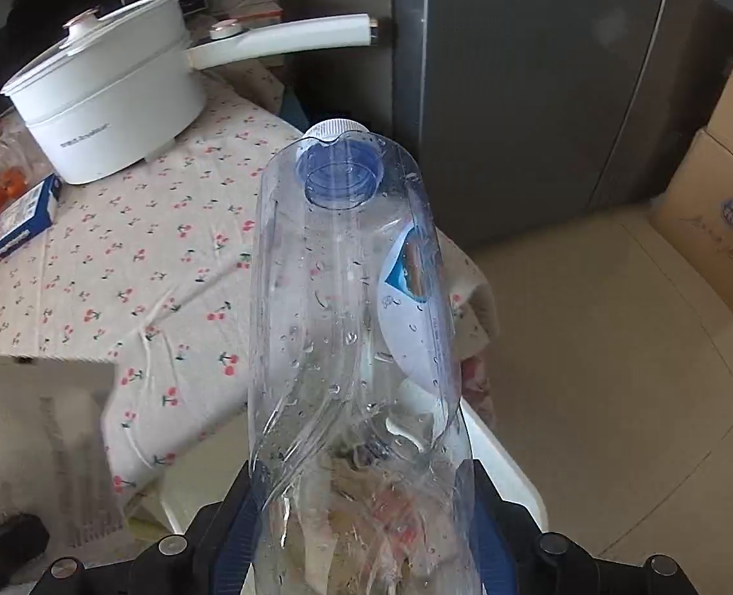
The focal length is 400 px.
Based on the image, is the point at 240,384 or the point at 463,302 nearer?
the point at 240,384

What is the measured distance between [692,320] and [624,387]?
0.924 feet

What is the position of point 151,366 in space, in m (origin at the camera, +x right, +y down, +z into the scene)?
(-0.144, 0.041, 0.234)

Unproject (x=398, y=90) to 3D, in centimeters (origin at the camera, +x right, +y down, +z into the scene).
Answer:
(3.8, -25.2, 43.1)

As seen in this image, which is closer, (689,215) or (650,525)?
(650,525)

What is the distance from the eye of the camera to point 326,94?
64.1cm

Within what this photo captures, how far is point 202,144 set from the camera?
39.5 cm

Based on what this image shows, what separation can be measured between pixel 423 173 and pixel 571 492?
0.472 meters

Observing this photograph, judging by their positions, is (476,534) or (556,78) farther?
(556,78)

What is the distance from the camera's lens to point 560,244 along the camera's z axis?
71.3 centimetres

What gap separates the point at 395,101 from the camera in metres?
0.448

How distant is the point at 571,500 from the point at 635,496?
0.391ft

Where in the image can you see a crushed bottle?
[355,333]

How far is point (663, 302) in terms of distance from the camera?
0.635 m

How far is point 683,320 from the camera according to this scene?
612 mm

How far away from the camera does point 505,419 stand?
51.8cm

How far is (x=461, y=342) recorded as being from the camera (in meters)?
0.335

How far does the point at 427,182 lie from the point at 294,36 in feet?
0.802
